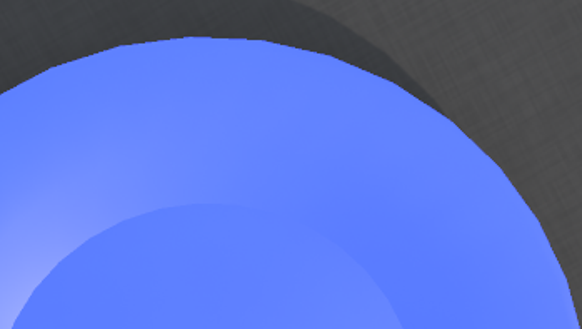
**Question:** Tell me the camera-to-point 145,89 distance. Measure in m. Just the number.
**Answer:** 0.312

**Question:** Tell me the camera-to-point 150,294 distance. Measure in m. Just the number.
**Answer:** 0.329

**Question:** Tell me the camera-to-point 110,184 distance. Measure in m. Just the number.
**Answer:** 0.321

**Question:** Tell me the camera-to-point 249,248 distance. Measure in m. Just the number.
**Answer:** 0.331

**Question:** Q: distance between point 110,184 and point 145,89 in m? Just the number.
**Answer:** 0.031

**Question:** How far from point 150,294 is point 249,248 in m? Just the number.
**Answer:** 0.033

